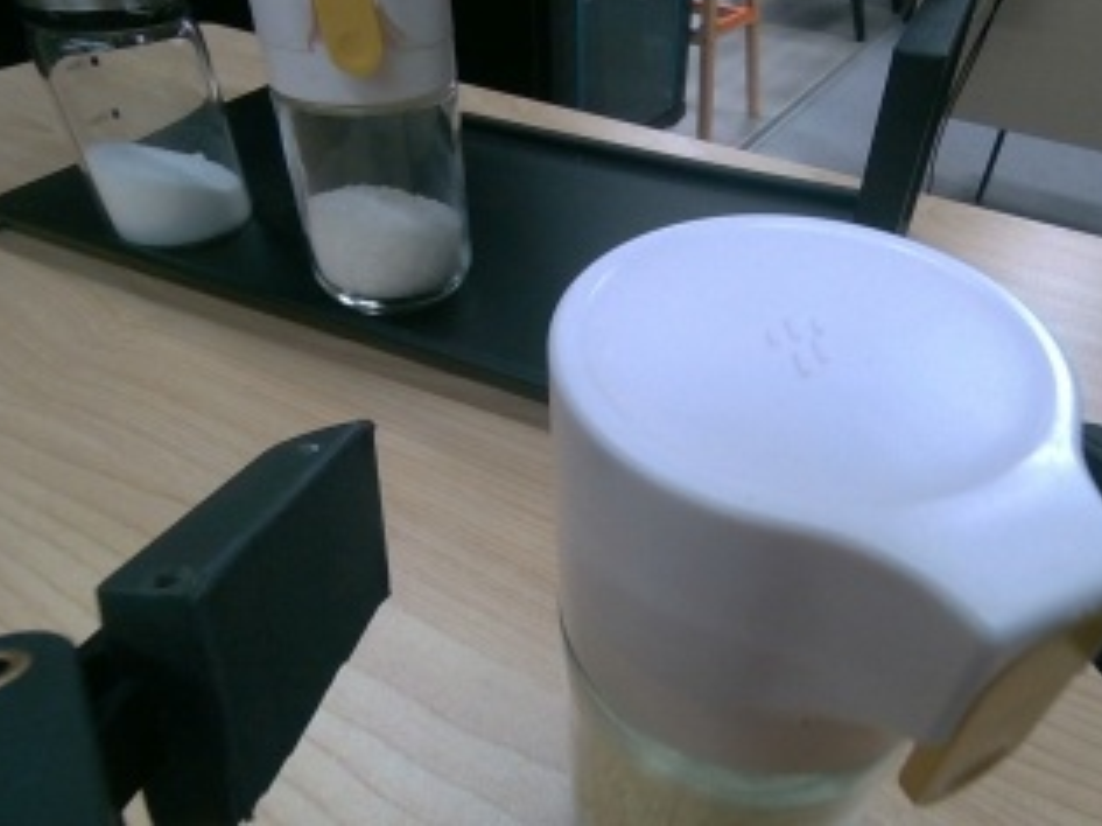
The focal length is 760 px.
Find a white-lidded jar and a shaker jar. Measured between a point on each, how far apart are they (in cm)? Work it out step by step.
White-lidded jar: at (858, 568), depth: about 6.5 cm
Shaker jar: at (117, 40), depth: about 26.9 cm
Difference across the image: about 25.1 cm
Depth difference = 26.9 - 6.5 = 20.4 cm
Total distance = sqrt(difference across the image^2 + depth difference^2) = sqrt(25.1^2 + 20.4^2) = 32.3 cm
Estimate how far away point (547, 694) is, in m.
0.190
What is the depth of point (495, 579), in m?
0.215
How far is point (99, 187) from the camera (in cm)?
30.5
